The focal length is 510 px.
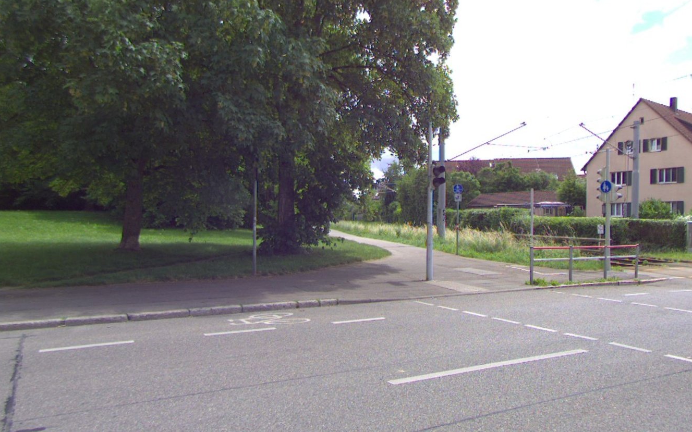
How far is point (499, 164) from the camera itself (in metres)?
75.9

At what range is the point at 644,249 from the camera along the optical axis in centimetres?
2683

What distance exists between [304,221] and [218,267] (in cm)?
429

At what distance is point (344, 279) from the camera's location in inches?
478

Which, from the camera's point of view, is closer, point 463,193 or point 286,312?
point 286,312

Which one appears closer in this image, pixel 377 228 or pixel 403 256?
pixel 403 256

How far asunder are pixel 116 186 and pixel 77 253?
600cm

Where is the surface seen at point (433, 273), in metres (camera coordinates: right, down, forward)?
(2.38, 1.52, 14.12)

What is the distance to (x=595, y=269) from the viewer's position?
54.4 feet

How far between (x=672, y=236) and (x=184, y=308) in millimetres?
26587

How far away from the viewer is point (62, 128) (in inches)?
393

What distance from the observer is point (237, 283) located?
36.8 ft

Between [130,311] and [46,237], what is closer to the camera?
[130,311]

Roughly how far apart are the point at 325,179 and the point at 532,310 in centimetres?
848

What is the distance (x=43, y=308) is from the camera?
795 centimetres

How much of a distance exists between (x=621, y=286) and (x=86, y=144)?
42.0 ft

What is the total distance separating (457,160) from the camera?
75.3 meters

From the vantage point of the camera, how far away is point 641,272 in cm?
1598

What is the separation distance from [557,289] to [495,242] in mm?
9545

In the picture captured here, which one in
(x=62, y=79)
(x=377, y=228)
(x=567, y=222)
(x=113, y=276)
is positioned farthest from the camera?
(x=377, y=228)

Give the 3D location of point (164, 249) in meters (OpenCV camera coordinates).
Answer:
(-5.78, 1.04, 16.13)

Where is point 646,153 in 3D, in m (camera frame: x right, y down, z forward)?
(27.28, -5.40, 47.59)

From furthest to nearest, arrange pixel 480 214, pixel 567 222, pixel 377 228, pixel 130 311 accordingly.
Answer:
1. pixel 480 214
2. pixel 377 228
3. pixel 567 222
4. pixel 130 311
